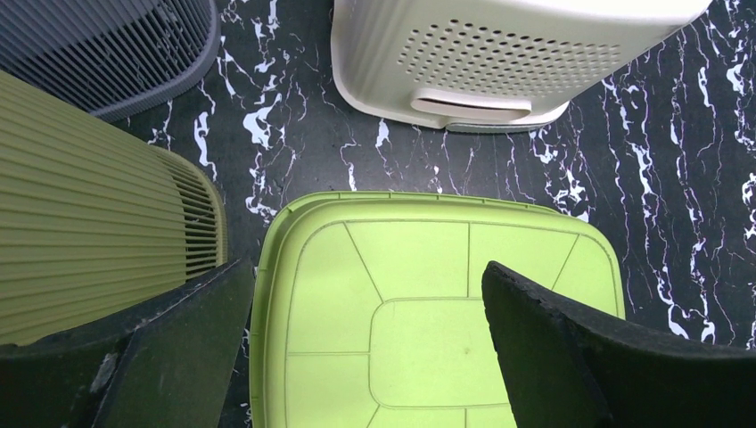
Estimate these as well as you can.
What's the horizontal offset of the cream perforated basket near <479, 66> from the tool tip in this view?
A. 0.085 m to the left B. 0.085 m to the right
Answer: B
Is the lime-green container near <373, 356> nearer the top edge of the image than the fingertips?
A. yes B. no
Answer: B
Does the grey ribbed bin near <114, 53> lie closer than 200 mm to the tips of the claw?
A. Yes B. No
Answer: B
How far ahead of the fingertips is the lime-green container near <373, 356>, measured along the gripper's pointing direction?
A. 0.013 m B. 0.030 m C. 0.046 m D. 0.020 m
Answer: B
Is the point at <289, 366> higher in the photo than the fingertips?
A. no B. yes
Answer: A
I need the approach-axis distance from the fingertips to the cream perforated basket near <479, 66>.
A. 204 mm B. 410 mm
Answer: A
